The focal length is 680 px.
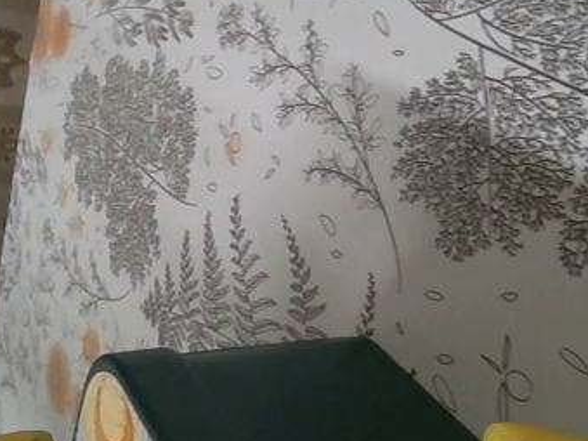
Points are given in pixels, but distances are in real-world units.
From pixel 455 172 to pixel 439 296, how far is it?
3.1 cm

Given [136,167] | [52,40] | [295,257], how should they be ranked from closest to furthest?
[295,257]
[136,167]
[52,40]

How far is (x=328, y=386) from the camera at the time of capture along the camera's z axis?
160mm

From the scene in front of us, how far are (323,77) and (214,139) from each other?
6.5cm

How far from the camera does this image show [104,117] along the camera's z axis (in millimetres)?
341

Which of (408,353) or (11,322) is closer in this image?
(408,353)

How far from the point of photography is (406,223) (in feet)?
0.59

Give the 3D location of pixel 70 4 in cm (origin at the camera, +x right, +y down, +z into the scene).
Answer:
(-13.1, -12.6, 38.5)

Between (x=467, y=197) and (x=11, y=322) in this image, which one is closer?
(x=467, y=197)

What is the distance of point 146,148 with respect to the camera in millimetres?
301

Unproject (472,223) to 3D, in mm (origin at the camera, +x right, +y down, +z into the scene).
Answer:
(42, 1, 163)

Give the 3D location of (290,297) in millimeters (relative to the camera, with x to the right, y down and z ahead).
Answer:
(-1, 24, 217)

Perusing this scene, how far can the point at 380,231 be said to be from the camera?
7.36 inches

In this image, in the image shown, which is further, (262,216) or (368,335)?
(262,216)

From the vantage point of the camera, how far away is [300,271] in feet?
0.70

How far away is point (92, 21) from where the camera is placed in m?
0.36

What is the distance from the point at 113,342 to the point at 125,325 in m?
0.02

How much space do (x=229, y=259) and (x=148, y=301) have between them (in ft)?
0.23

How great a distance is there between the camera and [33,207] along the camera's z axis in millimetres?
429

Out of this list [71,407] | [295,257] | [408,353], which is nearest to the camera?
[408,353]

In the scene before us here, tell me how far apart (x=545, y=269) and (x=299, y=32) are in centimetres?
11.2

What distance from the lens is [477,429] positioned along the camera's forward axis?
161mm
